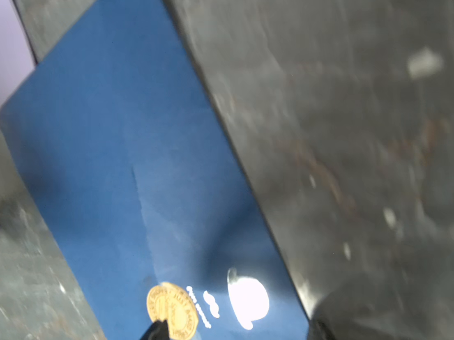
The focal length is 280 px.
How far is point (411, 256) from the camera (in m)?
0.08
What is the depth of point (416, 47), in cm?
6.6
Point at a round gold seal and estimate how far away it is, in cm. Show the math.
Position in the image: (170, 304)
Opposite edges: (151, 289), (195, 331)
Apparent span = sqrt((195 - 151)^2 + (331 - 289)^2) = 61 px
True span: about 2.5 cm
Depth = focal length * true span / apparent span = 280 * 2.5 / 61 = 11.5 cm
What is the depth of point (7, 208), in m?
0.15
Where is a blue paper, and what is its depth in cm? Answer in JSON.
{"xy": [126, 162], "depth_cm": 10.4}
